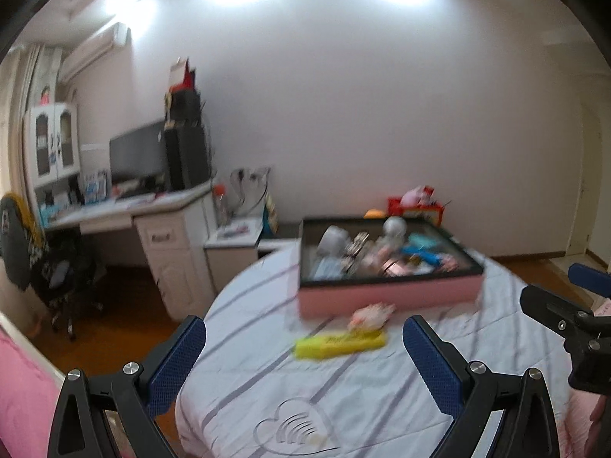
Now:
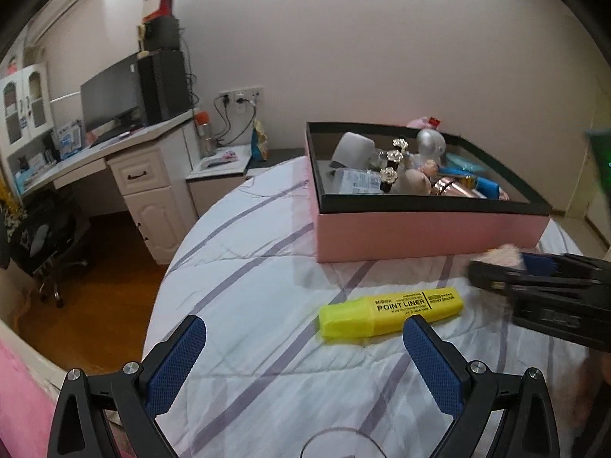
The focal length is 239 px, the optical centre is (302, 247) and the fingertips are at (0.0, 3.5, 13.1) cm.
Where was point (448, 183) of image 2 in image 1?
[390, 265]
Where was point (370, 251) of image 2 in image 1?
[333, 311]
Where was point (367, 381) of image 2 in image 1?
[318, 377]
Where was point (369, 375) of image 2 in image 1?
[320, 374]
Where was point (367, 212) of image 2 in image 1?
[332, 287]
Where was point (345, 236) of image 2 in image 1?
[317, 302]
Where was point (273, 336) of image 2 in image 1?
[268, 354]
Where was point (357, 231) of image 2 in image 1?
[324, 300]
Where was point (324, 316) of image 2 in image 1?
[296, 344]
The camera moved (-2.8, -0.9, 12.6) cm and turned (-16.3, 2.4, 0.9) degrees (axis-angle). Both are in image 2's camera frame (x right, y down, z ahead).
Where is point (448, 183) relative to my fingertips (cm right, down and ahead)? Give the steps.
In image 1: (390, 265)
Lens distortion: too large to triangulate
Depth ≈ 19.2 cm
Right of the camera ≈ 14.0 cm
Down from the camera ≈ -6.2 cm
From the fingertips = (right, down, depth) − fingertips = (14.0, -6.2, 19.2) − (0.0, 3.5, 13.1) = (14.0, -9.7, 6.1) cm
If I closed now, would that point be between the fingertips? no
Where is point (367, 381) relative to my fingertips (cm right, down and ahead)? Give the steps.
In image 1: (318, 377)
Lens distortion: significant, but it mostly cancels in the depth
Without the rotation = (318, 377) rotated by (16.3, -2.4, -0.9) degrees = (308, 299)
Shift in y = 299 − 381 = -82 px
Pixels from centre = 299 − 247 = 52 px
Depth = (focal length × move down − pixels from centre × move ahead) / shift = (239 × (-0.9) − 52 × 12.6) / (-82) = (-215.1 − 655.2) / (-82) = -870.3 / (-82) = 10.6 cm
Right of the camera ≈ 3.4 cm
Down from the camera ≈ 6.9 cm
From the fingertips = (right, down, depth) − fingertips = (3.4, 6.9, 10.6) − (0.0, 3.5, 13.1) = (3.4, 3.4, -2.5) cm
If I closed now, would that point be between the fingertips? no
